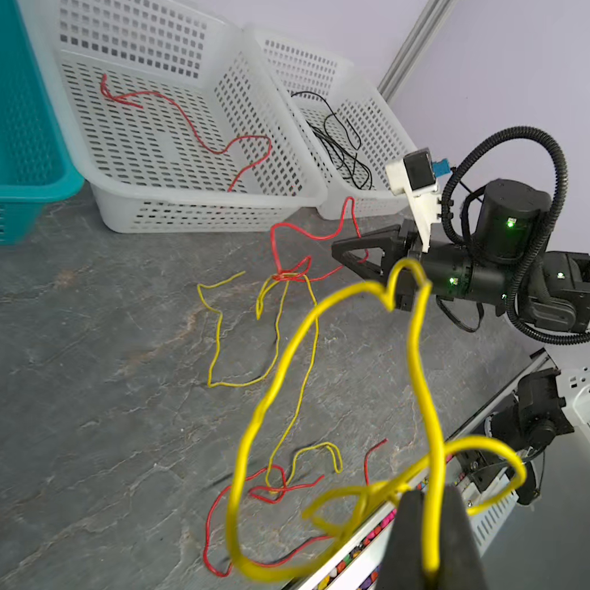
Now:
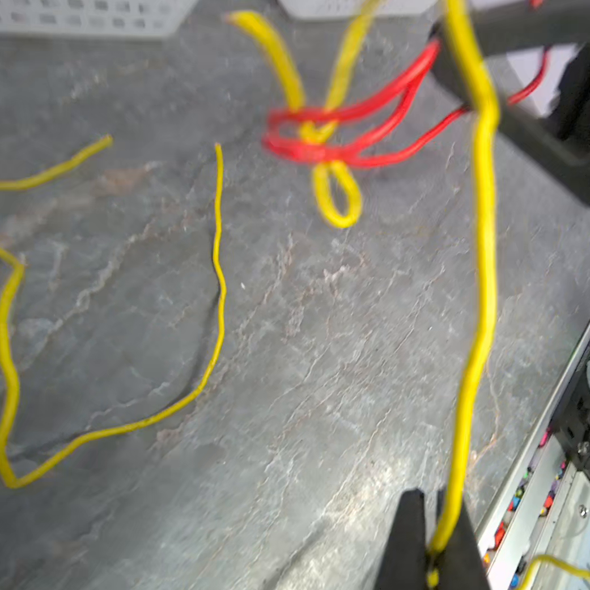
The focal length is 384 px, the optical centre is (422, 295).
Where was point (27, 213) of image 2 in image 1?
[210, 298]
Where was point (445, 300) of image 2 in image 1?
[390, 364]
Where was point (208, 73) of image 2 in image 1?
[281, 245]
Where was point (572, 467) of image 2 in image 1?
[467, 479]
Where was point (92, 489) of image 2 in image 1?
[220, 405]
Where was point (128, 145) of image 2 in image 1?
[247, 274]
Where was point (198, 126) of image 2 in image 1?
[275, 267]
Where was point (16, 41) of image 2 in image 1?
[213, 233]
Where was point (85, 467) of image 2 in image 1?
[219, 396]
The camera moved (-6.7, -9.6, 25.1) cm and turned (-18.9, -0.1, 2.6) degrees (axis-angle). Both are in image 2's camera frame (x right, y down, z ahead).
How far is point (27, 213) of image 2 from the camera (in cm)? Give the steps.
Same point in image 1: (210, 298)
Lens distortion: small, but non-square pixels can throw off triangulation
Estimated depth ~ 18.0 cm
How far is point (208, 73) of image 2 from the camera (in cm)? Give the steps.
Same point in image 1: (281, 245)
Lens distortion: small, but non-square pixels can throw off triangulation
Estimated depth ~ 26.1 cm
